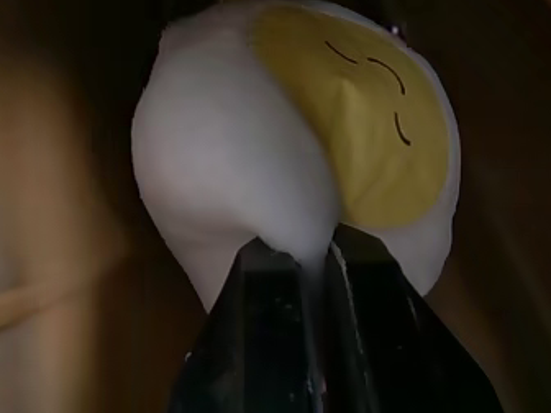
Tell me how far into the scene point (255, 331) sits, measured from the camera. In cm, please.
Looks like 7.0 centimeters.

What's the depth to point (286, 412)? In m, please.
I'd say 0.063 meters.

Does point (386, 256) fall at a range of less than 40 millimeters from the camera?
no

